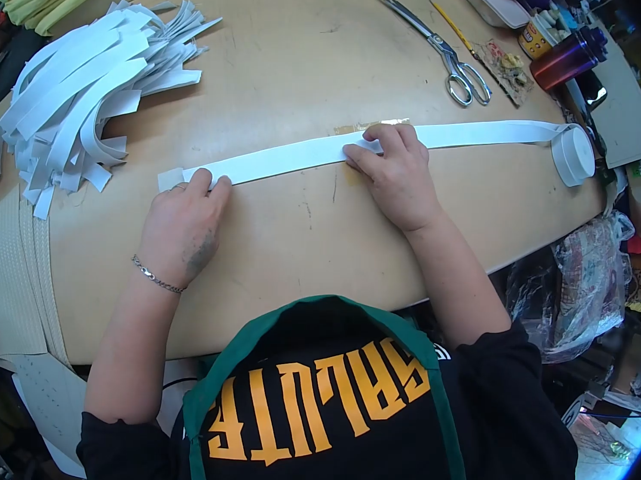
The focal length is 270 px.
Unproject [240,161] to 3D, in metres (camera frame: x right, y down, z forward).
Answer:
(-0.088, -0.089, 0.280)

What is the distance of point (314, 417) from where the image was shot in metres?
0.181

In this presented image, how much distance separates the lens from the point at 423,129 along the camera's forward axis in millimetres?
298

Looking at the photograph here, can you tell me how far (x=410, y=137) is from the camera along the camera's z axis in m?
0.244

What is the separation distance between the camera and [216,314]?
0.274 meters

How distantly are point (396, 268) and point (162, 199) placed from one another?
257 mm

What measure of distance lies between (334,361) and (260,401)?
76mm

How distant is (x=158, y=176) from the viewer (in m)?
0.267

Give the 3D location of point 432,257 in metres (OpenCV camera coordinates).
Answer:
(0.116, 0.018, 0.256)

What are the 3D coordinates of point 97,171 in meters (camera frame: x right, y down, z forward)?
(-0.292, -0.095, 0.249)

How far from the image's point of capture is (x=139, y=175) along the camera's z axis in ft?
0.869

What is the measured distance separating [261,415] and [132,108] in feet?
1.072

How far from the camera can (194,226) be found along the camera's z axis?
0.205 meters

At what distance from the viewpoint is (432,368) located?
16.7 centimetres

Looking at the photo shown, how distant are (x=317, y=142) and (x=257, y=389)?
26.0 centimetres

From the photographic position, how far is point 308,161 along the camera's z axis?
0.288 metres
